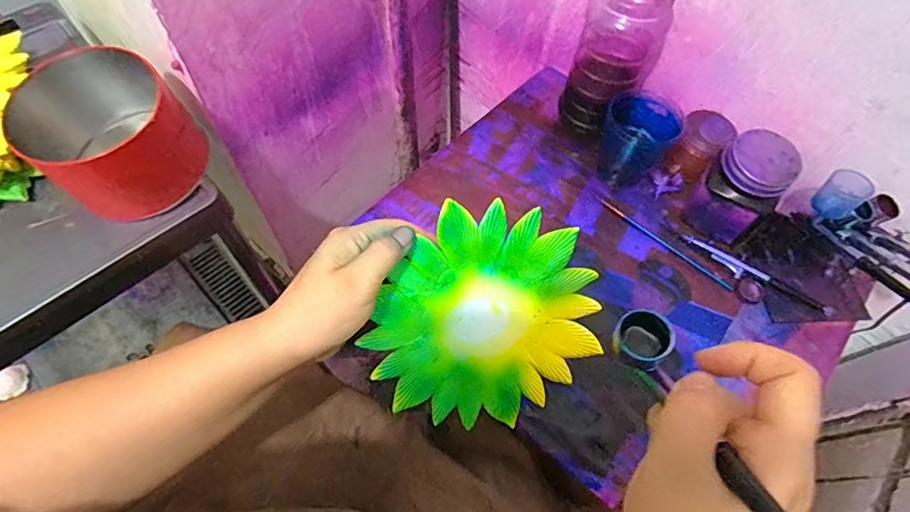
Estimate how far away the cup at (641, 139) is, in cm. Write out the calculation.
Opposite edges: (666, 100), (601, 179)
True size across the view ≈ 11.0 cm
Size in pixels = √((666 - 601)² + (179 - 100)²) = 102 px
Focal length ≈ 470 px
Distance = focal length × true size / size in pixels = 470 × 11.0 / 102 = 50.7 cm
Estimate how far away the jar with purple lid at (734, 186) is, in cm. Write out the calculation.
Opposite edges: (782, 136), (705, 237)
True size across the view ≈ 12.6 cm
Size in pixels = √((782 - 705)² + (237 - 136)²) = 127 px
Distance = focal length × true size / size in pixels = 470 × 12.6 / 127 = 46.6 cm
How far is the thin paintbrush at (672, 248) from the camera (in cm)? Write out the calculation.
Opposite edges: (597, 199), (733, 290)
True size across the view ≈ 17.2 cm
Size in pixels = √((733 - 597)² + (290 - 199)²) = 164 px
Distance = focal length × true size / size in pixels = 470 × 17.2 / 164 = 49.3 cm
